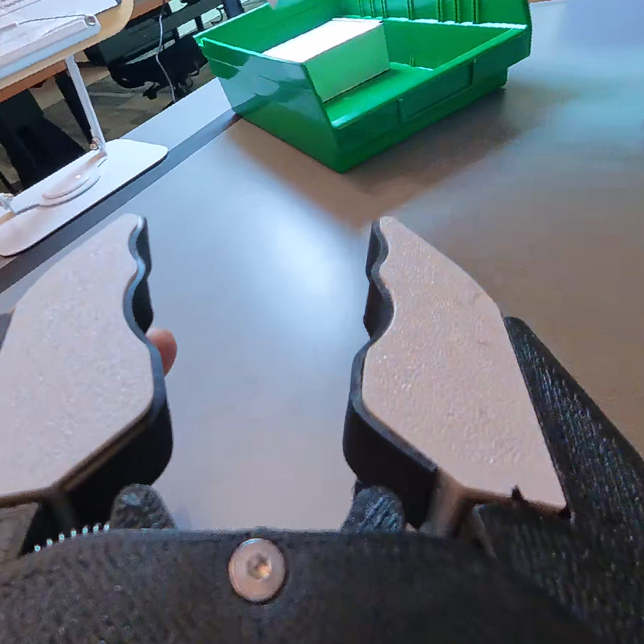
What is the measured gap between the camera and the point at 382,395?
0.079 m

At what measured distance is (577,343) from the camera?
241mm

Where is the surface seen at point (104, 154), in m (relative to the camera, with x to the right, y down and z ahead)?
(-0.289, -0.222, 0.551)

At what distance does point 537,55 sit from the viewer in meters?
0.466

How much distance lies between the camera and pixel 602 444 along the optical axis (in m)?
0.077

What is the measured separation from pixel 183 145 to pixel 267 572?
22.10 inches

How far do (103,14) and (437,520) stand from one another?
1.869 ft

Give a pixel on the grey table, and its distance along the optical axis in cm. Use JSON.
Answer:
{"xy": [605, 266], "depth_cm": 26.8}

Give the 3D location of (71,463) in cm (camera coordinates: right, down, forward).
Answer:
(-3.5, 1.9, 6.3)

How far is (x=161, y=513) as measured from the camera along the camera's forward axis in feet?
0.199

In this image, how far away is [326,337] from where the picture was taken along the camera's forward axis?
27.6 cm

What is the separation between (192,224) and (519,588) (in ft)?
1.266

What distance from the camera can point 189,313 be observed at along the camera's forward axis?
1.038ft

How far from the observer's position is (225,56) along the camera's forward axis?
1.460 feet

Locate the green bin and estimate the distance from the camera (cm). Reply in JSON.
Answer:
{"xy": [313, 105], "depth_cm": 34.8}

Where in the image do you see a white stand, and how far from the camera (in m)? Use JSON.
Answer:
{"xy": [71, 187], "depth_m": 0.501}
